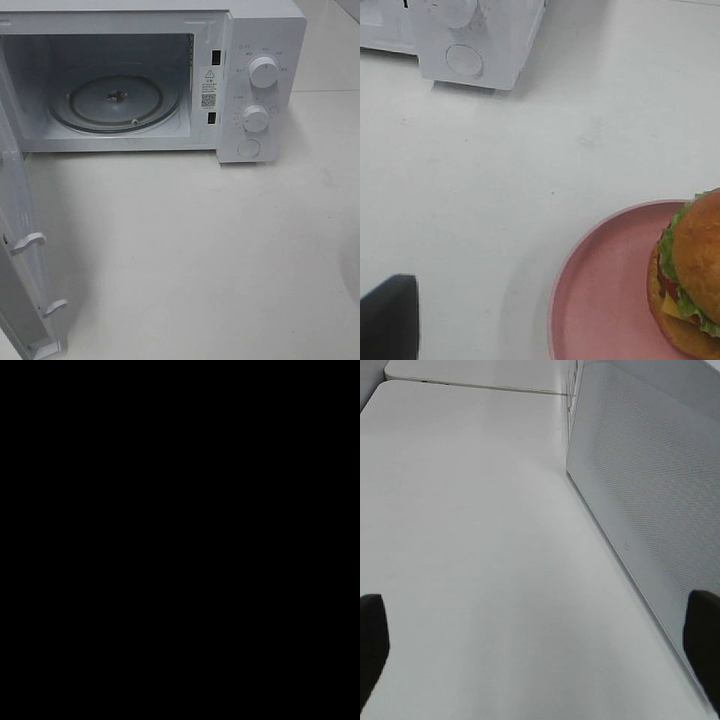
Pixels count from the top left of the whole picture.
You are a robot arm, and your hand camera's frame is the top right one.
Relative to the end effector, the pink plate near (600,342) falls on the right.
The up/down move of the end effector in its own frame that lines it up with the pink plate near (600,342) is 6.3 in down.
